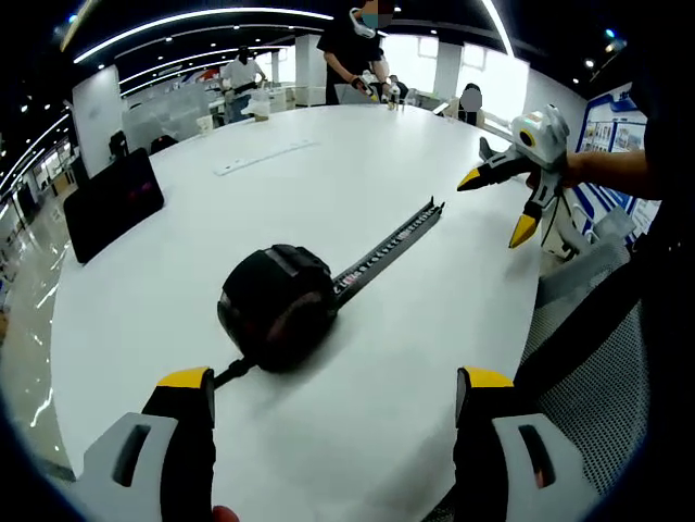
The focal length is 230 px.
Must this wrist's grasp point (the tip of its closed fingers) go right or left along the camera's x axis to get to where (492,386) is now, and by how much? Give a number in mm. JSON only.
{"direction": "right", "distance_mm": 62}

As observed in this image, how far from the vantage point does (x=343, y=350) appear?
0.192 metres

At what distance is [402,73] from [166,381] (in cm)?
660.8

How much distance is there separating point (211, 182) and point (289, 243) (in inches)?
11.15

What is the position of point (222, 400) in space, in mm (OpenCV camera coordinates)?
(-100, 115, 148)

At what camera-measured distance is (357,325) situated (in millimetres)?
210

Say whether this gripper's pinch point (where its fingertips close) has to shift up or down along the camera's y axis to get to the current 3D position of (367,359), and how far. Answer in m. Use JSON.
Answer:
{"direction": "down", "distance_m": 0.025}

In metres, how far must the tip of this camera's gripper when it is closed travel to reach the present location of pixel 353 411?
0.072

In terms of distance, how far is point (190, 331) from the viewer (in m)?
0.188

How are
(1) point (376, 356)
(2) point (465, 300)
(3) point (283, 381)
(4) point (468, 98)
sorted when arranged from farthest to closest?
1. (4) point (468, 98)
2. (2) point (465, 300)
3. (1) point (376, 356)
4. (3) point (283, 381)

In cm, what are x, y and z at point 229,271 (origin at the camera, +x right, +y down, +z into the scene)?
(-13.0, 0.8, 24.4)

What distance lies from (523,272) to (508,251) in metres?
0.045

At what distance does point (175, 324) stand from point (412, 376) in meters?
0.241

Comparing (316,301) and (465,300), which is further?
(465,300)

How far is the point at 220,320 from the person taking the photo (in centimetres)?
13.8

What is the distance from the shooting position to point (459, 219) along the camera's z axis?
34.5 centimetres

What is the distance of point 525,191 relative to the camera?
499 millimetres

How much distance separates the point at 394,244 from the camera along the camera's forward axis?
275mm

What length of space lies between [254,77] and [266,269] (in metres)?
3.123

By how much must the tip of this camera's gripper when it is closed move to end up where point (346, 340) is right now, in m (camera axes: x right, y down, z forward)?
(0.001, 0.011, 0.084)

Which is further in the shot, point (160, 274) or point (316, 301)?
point (160, 274)

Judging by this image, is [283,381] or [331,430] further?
[283,381]

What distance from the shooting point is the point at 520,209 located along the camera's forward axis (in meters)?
0.407

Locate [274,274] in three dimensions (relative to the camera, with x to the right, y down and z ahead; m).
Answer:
(-0.040, 0.006, 0.132)

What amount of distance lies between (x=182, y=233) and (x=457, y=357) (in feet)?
1.292

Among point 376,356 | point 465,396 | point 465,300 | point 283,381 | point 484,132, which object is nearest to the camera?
point 465,396

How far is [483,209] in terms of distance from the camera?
0.381m
